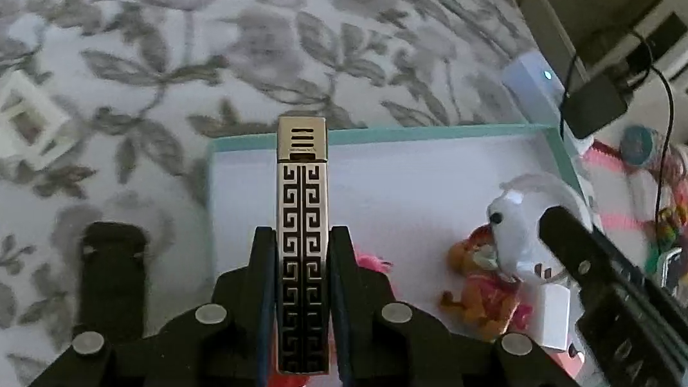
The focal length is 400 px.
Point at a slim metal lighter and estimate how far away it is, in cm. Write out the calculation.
Position in the image: (303, 209)
Endpoints: (277, 246), (326, 246)
Apparent size = 326 − 277 = 49 px
Real size ≈ 1.4 cm
Depth = focal length × real size / apparent size = 400 × 1.4 / 49 = 11.4 cm
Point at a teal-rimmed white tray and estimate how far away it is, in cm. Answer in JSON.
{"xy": [362, 136], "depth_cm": 23.4}
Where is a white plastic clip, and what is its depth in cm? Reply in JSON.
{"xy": [24, 128], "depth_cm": 17.9}
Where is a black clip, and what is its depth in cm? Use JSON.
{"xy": [113, 261], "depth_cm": 16.1}
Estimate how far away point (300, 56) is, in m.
0.279
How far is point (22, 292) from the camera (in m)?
0.159
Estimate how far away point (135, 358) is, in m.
0.069
